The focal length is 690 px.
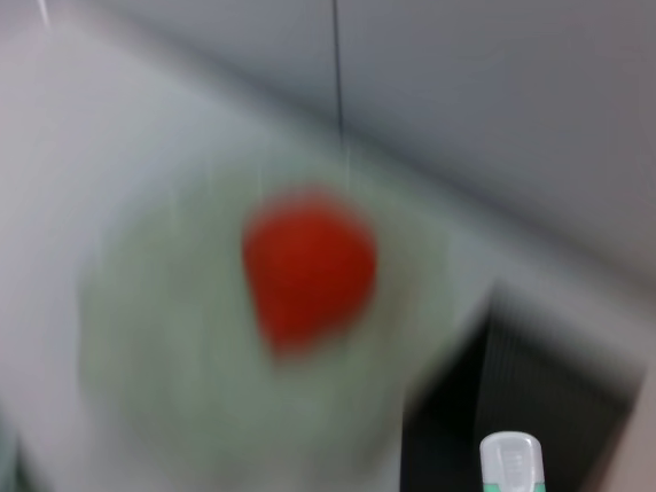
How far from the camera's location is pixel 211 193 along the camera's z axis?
0.64 m

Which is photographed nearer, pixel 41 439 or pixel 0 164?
pixel 41 439

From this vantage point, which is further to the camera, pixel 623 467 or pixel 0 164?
pixel 0 164

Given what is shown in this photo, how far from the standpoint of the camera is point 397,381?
460 mm

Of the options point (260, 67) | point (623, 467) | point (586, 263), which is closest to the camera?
point (623, 467)

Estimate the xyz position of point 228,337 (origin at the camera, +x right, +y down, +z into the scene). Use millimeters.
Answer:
(-69, 64, 486)

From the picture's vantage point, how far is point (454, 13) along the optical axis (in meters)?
0.45

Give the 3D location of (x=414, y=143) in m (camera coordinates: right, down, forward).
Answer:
(0.067, -0.080, 0.539)

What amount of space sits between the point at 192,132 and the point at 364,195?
0.697 feet

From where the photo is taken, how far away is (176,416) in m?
0.45

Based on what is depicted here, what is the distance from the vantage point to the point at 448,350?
478 millimetres

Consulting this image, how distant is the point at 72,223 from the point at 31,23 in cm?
30.6

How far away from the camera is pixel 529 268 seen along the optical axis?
524 mm

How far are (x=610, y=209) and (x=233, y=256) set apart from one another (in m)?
0.26

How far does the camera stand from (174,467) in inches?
16.81

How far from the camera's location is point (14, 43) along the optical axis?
2.572ft

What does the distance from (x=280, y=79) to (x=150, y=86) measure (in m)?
0.19
